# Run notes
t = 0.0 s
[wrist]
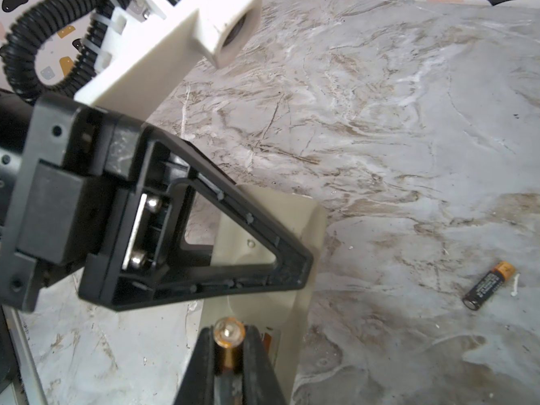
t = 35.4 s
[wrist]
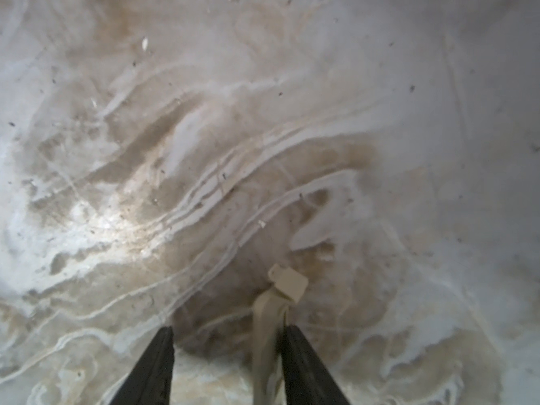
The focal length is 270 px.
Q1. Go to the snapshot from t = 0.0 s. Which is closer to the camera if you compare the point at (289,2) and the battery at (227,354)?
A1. the battery at (227,354)

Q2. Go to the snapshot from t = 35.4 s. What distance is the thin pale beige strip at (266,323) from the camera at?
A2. 3.8 inches

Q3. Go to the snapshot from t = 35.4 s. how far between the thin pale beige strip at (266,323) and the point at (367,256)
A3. 1.6 inches

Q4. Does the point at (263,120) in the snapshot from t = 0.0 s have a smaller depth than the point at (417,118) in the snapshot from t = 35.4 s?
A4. no

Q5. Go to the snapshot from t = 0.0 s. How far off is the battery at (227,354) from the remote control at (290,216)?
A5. 2.3 inches

